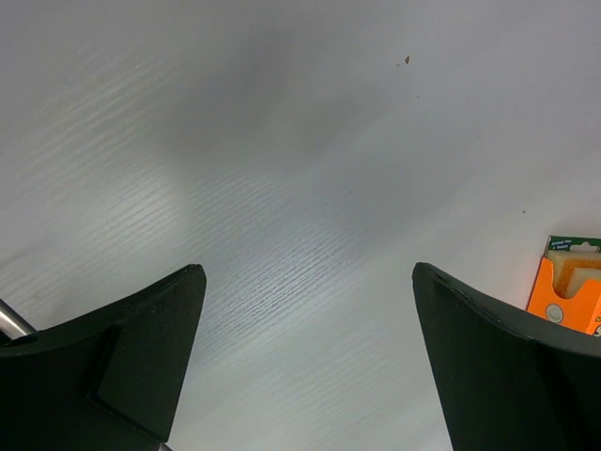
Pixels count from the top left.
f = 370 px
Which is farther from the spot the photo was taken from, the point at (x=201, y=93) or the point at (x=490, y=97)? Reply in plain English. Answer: Of the point at (x=201, y=93) and the point at (x=490, y=97), the one sitting further away is the point at (x=490, y=97).
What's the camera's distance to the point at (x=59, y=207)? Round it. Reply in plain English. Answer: In camera coordinates, the point at (x=59, y=207) has a depth of 0.20 m.
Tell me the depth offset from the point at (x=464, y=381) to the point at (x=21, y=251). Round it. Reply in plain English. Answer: The camera's distance to the point at (x=21, y=251) is greater than its distance to the point at (x=464, y=381) by 0.10 m.
